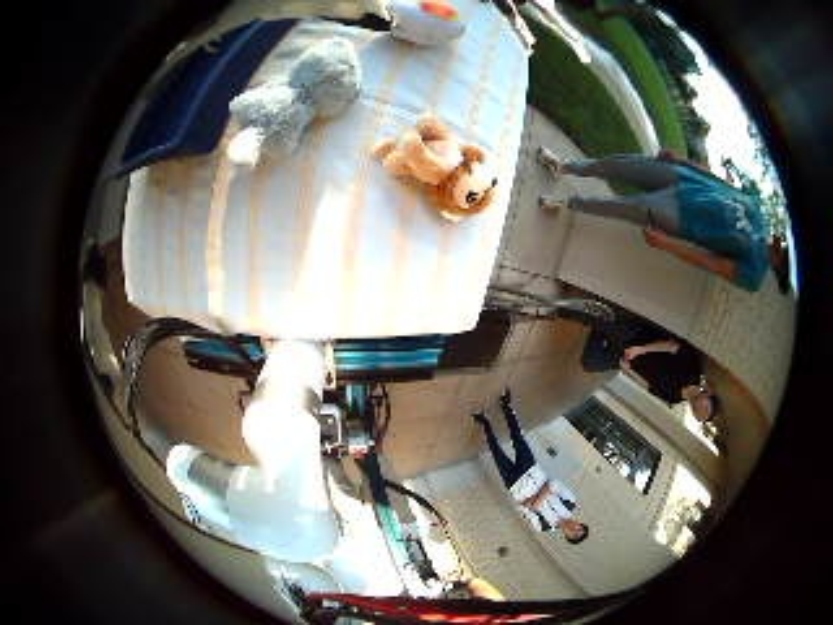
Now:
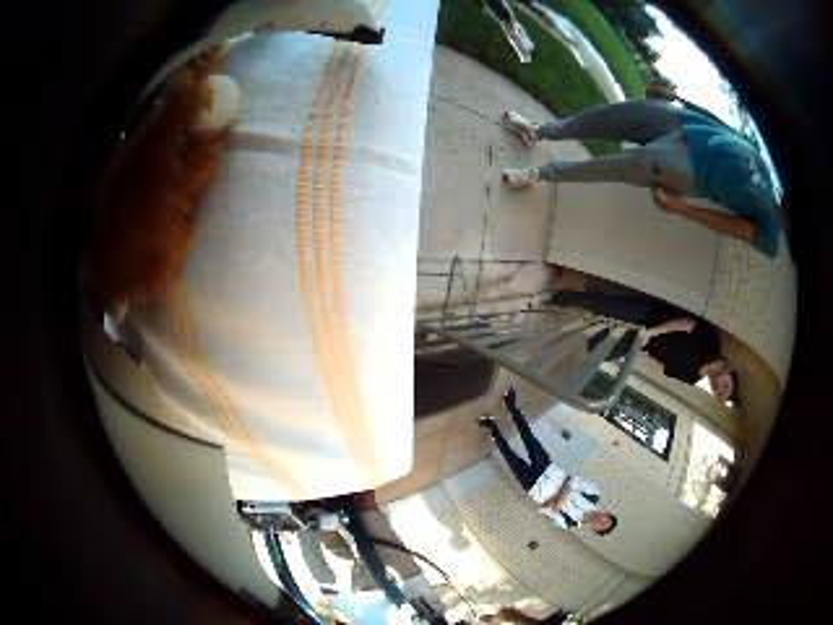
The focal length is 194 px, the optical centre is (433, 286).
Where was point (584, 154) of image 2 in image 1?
[601, 191]
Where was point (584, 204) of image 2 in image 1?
[595, 233]
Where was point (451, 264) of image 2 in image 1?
hidden
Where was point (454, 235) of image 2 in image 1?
hidden
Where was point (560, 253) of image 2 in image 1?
[569, 273]
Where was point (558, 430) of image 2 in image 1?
[544, 446]
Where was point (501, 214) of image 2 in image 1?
[526, 232]
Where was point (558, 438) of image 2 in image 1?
[543, 453]
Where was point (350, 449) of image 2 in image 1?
[470, 287]
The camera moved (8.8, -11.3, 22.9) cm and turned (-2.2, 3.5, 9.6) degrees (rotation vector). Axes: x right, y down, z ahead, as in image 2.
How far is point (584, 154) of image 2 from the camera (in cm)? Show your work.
Match in image 1: (601, 191)
Lens distortion: too large to triangulate
Depth ≈ 132.8 cm
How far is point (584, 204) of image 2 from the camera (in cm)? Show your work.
Match in image 1: (595, 233)
Lens distortion: too large to triangulate
Depth ≈ 102.8 cm
